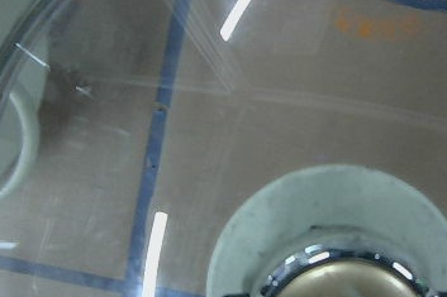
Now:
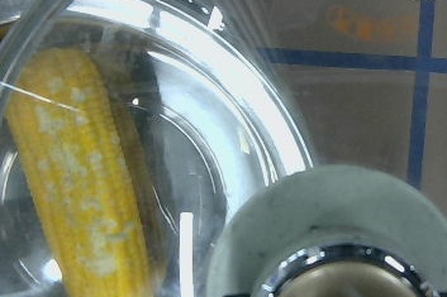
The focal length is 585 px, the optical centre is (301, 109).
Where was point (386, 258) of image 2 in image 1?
moved
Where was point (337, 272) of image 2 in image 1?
moved
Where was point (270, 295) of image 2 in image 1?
moved
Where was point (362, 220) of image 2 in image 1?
moved
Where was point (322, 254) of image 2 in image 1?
moved
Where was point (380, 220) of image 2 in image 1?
moved
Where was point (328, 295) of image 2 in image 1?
moved
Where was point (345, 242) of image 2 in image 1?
moved
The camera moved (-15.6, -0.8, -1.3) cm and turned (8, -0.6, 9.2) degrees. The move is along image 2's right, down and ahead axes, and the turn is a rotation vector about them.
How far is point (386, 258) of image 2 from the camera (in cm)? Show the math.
In image 1: it moved, so can't triangulate
Depth ≈ 13.4 cm
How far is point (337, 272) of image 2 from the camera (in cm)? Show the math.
In image 1: it moved, so can't triangulate
Depth ≈ 13.2 cm
